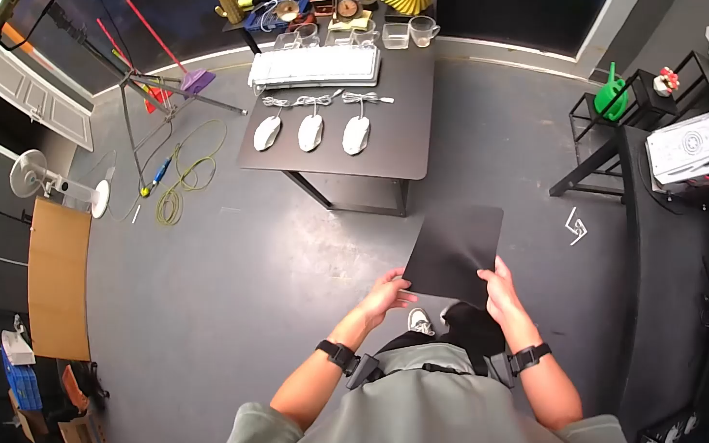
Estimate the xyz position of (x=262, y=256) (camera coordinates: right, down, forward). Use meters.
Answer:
(-0.499, 0.191, 1.552)

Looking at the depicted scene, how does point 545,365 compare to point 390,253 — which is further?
point 390,253

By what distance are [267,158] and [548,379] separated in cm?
91.1

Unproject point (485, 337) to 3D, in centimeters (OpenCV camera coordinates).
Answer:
(27.2, 25.1, 55.5)

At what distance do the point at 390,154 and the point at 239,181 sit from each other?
1.190 meters

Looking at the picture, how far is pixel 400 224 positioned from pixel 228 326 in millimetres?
1147

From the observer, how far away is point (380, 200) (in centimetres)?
148.9

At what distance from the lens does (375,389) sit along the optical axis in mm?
401

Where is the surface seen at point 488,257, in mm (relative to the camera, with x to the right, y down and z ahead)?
(260, 74, 538)

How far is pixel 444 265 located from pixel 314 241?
1057 millimetres

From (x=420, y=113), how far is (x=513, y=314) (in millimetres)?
616

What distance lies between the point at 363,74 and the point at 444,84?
3.371 feet

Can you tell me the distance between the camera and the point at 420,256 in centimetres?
59.7

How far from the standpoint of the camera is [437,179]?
5.072 ft

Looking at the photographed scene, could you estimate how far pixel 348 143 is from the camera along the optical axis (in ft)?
2.651

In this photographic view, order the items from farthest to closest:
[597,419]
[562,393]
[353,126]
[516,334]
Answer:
1. [353,126]
2. [516,334]
3. [562,393]
4. [597,419]

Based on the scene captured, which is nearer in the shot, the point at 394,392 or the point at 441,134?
the point at 394,392

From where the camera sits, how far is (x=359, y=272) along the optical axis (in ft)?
4.966

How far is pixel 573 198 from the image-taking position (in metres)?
1.296

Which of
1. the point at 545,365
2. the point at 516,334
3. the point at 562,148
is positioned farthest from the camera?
the point at 562,148

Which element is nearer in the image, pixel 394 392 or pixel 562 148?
pixel 394 392

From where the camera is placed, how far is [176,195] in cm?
184.5

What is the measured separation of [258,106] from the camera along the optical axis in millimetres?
903
